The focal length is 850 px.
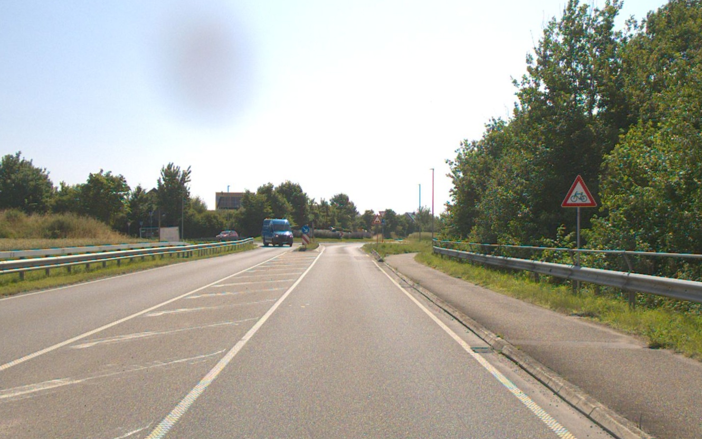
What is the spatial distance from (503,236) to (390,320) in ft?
53.0

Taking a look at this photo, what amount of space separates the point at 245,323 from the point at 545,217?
50.3 ft

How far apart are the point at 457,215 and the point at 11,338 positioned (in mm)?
37242

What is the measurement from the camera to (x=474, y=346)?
11964mm

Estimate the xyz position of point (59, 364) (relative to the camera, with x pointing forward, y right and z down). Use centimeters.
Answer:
(979, -334, 158)

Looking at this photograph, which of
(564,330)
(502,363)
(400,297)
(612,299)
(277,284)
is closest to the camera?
(502,363)

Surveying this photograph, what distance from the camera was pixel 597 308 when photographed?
16221 mm

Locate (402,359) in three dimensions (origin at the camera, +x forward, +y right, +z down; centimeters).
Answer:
(1061, 64, 166)

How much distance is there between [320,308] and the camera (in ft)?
58.6

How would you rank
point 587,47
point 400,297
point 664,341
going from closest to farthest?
point 664,341, point 400,297, point 587,47

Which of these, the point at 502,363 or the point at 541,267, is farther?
the point at 541,267

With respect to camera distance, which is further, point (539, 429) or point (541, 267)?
point (541, 267)

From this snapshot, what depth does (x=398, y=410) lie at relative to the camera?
24.6ft

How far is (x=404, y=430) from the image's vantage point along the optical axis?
6639 mm

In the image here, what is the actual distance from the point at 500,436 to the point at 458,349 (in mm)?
4993

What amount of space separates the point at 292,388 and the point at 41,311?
9.02m

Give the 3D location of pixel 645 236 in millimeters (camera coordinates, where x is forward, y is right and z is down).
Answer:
(19645, 6813, 384)

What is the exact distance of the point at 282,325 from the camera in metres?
14.4

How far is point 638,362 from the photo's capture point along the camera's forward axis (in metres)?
9.90

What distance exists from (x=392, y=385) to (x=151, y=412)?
2609 millimetres

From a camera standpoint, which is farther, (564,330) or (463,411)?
(564,330)

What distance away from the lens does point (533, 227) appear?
29901mm

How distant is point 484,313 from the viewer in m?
16.0
